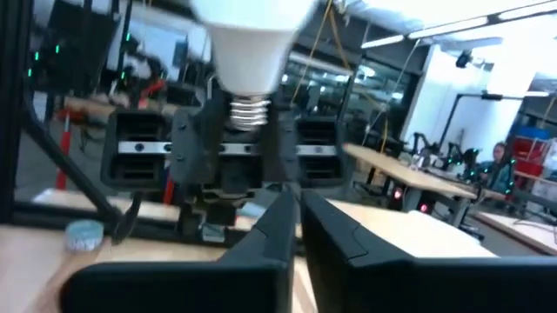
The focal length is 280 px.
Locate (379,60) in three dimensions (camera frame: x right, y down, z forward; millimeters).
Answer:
(1648, -1527, 4562)

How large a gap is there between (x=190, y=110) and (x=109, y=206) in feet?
1.599

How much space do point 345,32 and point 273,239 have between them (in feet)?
16.238

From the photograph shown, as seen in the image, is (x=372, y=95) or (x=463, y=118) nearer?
(x=463, y=118)

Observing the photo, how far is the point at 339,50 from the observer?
14.846 ft

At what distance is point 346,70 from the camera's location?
458.3cm

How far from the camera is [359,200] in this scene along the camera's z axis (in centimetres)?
388.6

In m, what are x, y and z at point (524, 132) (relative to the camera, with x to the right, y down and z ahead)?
(4.013, -0.354, 4.537)

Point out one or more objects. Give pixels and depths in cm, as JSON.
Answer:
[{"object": "lightbulb", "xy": [250, 39], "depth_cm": 12.8}, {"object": "teal disc", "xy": [83, 235], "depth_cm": 52.2}, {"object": "person", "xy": [500, 165], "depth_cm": 296.8}]

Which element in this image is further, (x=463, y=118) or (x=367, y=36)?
(x=367, y=36)

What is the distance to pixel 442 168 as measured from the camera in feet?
10.982

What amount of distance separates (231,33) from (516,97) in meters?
4.909

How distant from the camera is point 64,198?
2.203 ft

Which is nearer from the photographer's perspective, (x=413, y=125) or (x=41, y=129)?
(x=41, y=129)

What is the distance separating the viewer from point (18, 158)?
52.6 cm

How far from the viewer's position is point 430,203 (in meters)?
3.051

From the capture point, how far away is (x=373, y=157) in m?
3.346

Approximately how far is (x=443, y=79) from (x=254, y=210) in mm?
4594
